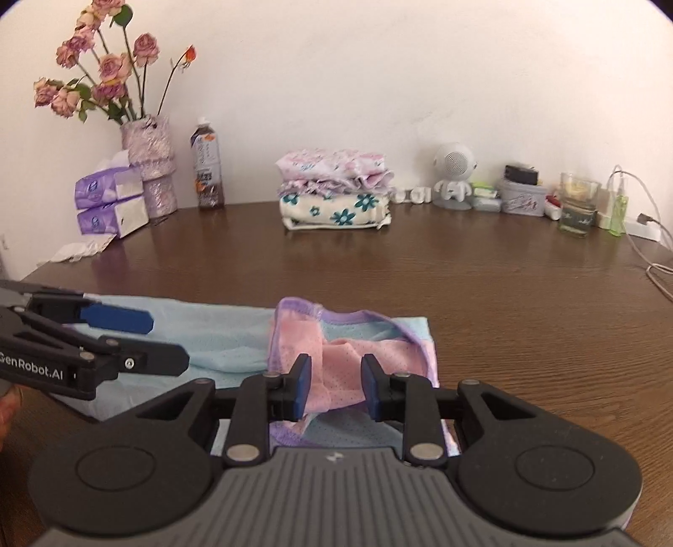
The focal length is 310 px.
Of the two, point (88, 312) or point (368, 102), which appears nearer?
point (88, 312)

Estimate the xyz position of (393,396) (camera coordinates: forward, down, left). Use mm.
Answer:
(92, 34, -18)

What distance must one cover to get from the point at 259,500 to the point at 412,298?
26.2 centimetres

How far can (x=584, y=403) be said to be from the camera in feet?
0.504

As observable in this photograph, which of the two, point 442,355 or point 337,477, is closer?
point 337,477

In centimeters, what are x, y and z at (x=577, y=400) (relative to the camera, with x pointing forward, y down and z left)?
(15.8, 8.0, -16.6)

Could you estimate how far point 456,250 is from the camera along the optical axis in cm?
39.3

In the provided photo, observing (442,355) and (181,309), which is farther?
(181,309)

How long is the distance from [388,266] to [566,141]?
605 millimetres

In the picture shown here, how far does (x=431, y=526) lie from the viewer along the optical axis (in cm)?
3.6

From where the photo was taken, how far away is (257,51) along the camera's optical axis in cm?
53.8

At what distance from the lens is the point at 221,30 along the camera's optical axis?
511mm

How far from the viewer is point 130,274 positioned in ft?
1.213

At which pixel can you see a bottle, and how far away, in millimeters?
(207, 168), 614 millimeters

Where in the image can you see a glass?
[578,204]

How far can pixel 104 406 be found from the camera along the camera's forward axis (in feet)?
0.522

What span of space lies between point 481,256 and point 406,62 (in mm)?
454

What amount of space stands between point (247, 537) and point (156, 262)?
0.444 m

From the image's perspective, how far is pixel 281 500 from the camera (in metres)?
0.043
